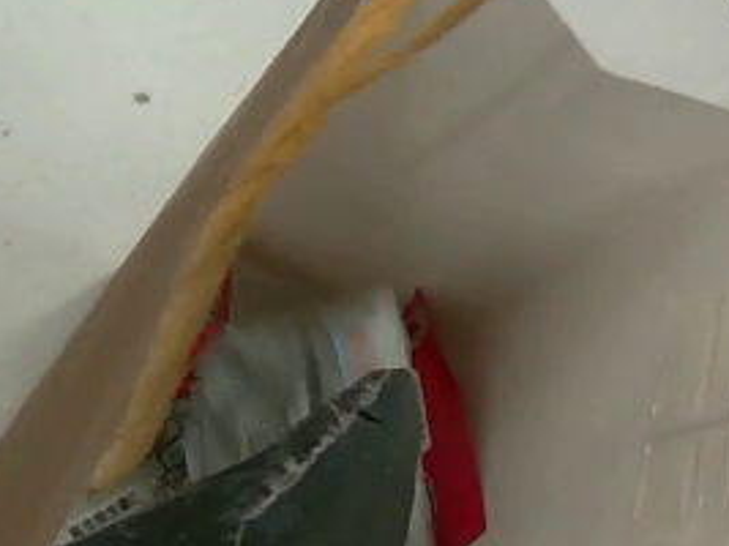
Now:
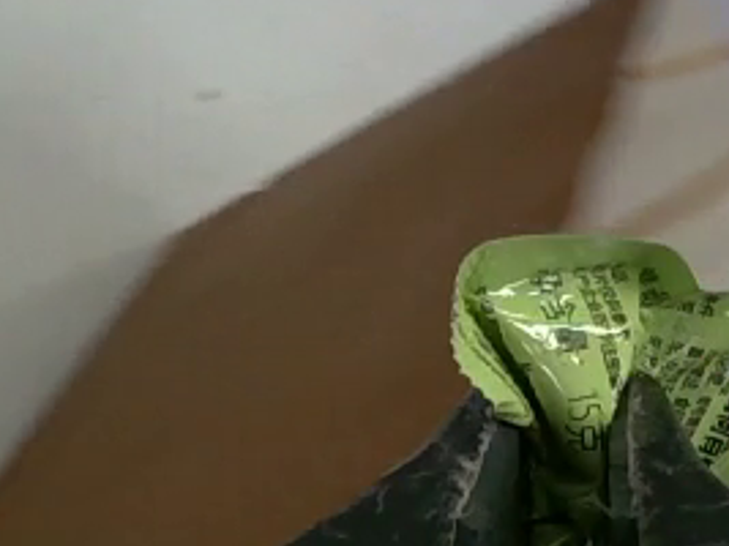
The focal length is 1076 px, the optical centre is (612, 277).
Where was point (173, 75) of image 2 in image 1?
[91, 82]
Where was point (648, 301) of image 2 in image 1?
moved
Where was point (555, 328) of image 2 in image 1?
moved
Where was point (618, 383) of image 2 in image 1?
moved
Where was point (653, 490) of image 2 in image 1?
on the gripper
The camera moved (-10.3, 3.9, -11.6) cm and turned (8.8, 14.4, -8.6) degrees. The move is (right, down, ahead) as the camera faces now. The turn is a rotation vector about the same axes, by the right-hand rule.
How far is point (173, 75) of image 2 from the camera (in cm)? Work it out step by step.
Match in image 1: (91, 82)
Lens distortion: small
Without the rotation = (91, 82) rotated by (-8.8, -14.4, 8.6) degrees = (-248, 122)
Parallax in x = -248 - 173 = -421 px
Pixels from centre = -248 - 612 = -860 px
Depth = (focal length × move right - pixels from centre × move ahead) / parallax = (1076 × (-10.3) - (-860) × (-11.6)) / (-421) = (-11082.8 - 9976) / (-421) = -21058.8 / (-421) = 50.0 cm
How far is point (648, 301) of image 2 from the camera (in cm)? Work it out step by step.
Match in image 1: it moved, so can't triangulate
Depth ≈ 13.9 cm
